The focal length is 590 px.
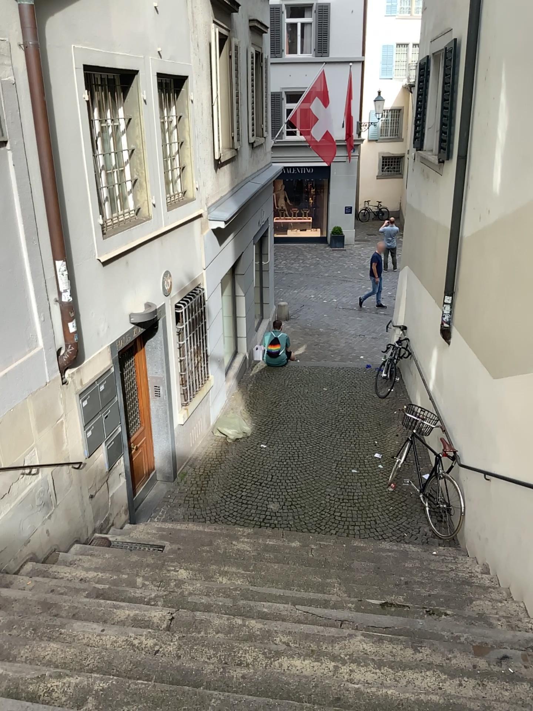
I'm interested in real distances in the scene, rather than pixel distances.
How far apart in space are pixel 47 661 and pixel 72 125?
3641mm

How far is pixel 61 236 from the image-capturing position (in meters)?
4.41

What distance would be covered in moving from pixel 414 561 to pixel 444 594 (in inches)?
29.7

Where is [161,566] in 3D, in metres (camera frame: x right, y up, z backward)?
(-0.79, -1.65, -4.47)

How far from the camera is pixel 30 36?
389 centimetres

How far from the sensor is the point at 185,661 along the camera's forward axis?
2.83 m

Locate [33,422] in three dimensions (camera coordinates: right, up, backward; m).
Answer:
(-1.69, -0.54, -4.31)

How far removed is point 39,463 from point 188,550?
1.43m

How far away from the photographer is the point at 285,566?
182 inches

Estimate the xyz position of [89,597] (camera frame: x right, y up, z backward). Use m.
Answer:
(-1.11, -1.57, -3.73)

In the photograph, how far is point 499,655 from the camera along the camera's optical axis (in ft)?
10.4

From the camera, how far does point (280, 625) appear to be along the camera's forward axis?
341 centimetres

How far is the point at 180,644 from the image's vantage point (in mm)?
3035

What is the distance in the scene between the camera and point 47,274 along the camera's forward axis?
4.28 m

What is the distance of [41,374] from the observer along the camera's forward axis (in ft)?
14.4
